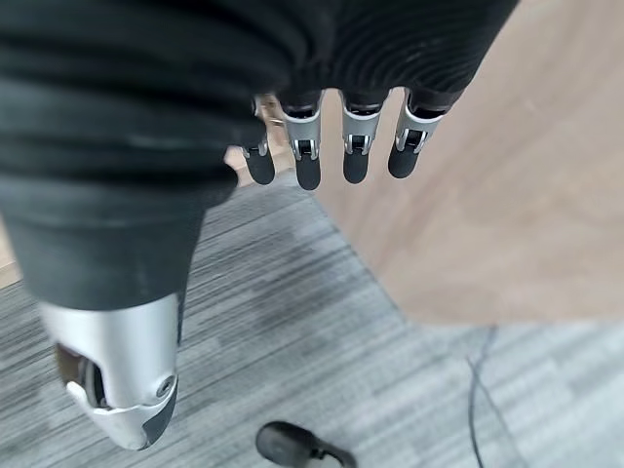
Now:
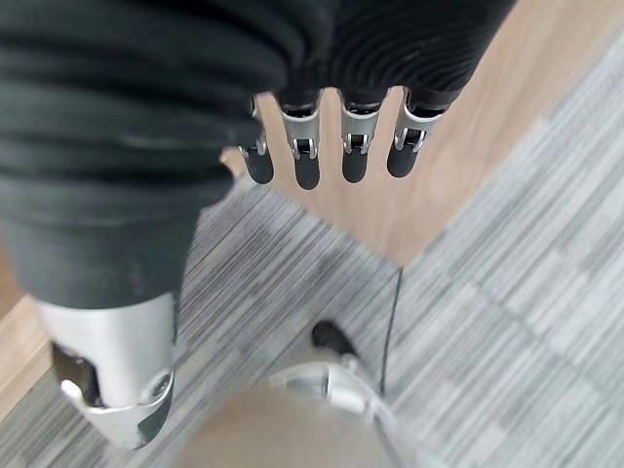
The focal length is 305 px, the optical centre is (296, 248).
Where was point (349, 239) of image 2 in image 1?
[367, 273]
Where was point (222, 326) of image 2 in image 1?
[212, 309]
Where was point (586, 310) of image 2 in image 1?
[559, 426]
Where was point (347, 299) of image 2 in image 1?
[344, 331]
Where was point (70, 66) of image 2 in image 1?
on the gripper
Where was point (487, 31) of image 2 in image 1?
on the gripper
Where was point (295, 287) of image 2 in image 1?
[298, 299]
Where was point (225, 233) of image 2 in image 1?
[249, 219]
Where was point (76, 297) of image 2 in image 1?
on the gripper
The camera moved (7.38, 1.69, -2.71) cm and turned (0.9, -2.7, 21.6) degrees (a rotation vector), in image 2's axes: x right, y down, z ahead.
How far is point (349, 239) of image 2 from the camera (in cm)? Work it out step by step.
Same point in image 1: (367, 273)
Lens distortion: small
Corrected for the turn = (367, 273) rotated by (-0.9, 2.7, -21.6) degrees = (387, 247)
Parallax in x = 387 - 349 = 38 px
Pixels from centre = 387 - 296 = 91 px
Depth = (focal length × move right - pixels from centre × move ahead) / parallax = (305 × 7.38 - 91 × (-2.71)) / 38 = (2250.9 - (-246.61)) / 38 = 2497.51 / 38 = 65.7 cm
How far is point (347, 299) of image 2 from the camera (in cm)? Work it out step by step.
Same point in image 1: (344, 331)
Lens distortion: small
Corrected for the turn = (344, 331) rotated by (-0.9, 2.7, -21.6) degrees = (387, 310)
Parallax in x = 387 - 347 = 40 px
Pixels from centre = 387 - 296 = 91 px
Depth = (focal length × move right - pixels from centre × move ahead) / parallax = (305 × 7.38 - 91 × (-2.71)) / 40 = (2250.9 - (-246.61)) / 40 = 2497.51 / 40 = 62.4 cm
